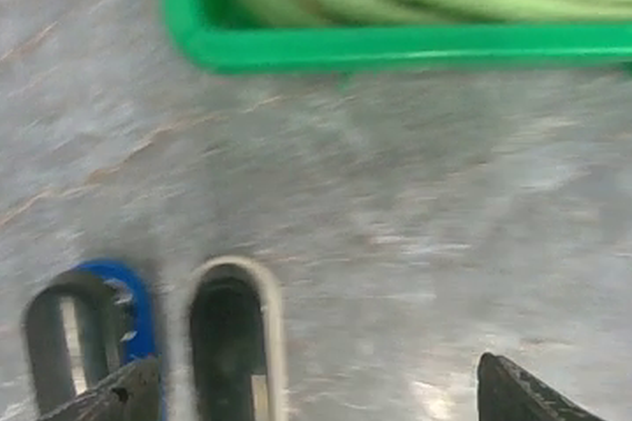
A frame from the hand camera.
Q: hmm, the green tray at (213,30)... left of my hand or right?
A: left
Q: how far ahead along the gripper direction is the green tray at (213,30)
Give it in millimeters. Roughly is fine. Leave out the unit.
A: 123
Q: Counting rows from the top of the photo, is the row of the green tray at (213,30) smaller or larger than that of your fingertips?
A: smaller
